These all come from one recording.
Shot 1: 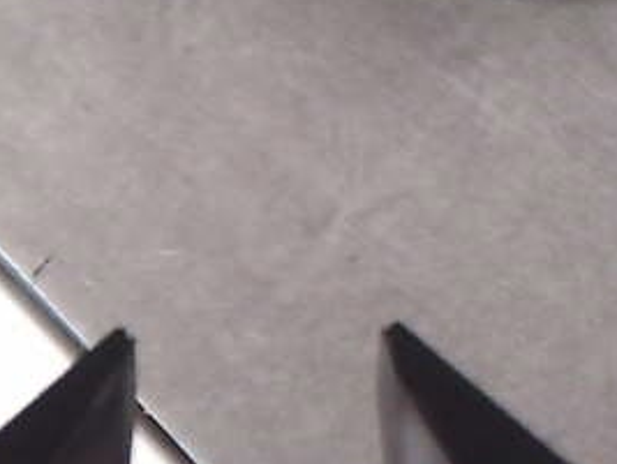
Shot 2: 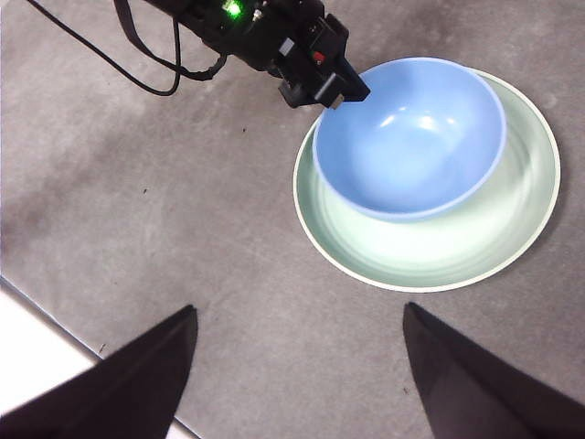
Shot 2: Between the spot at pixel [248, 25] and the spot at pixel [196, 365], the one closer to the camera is the spot at pixel [248, 25].
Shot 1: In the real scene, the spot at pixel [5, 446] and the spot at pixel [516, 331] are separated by 23.3 centimetres, point to point.
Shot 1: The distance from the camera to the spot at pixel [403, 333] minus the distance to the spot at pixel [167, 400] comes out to -21.5 centimetres.
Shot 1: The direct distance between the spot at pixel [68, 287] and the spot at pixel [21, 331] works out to 2.2 centimetres.
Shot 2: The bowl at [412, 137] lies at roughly 36.3 centimetres from the camera.
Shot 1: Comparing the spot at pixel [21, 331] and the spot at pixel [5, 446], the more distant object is the spot at pixel [21, 331].
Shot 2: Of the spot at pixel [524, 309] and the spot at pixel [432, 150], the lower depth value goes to the spot at pixel [524, 309].
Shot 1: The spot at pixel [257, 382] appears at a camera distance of 32.9 centimetres.
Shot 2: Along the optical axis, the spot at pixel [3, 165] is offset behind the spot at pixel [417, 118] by 13.9 centimetres.
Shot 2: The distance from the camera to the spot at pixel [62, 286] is 40.8 centimetres.
